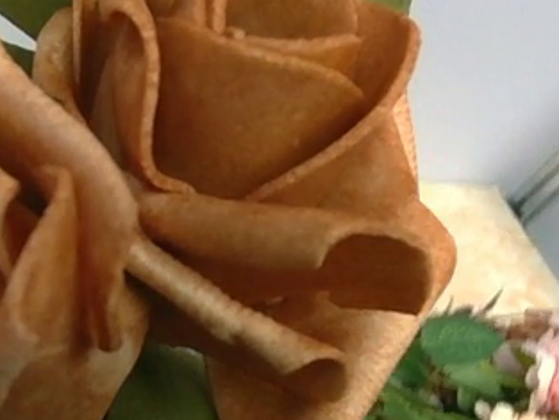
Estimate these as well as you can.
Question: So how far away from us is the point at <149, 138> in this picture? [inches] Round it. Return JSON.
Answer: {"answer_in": 3}

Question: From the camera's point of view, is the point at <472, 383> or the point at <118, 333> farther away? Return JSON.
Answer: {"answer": "point at <472, 383>"}

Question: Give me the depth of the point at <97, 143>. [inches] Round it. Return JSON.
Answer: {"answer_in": 3}

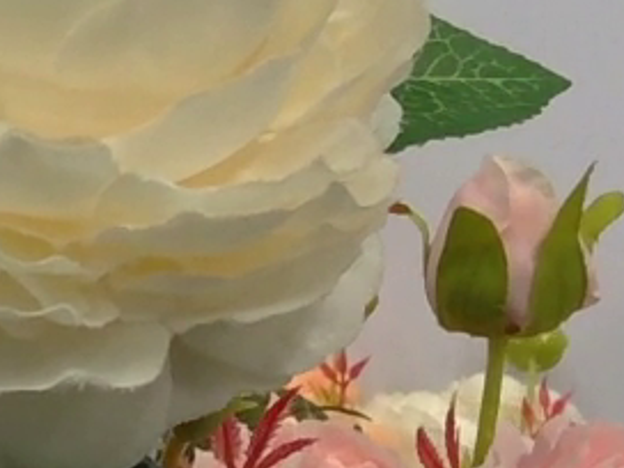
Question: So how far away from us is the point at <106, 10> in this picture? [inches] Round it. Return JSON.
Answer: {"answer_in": 3}

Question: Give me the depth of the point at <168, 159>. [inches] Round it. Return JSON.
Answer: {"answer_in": 3}

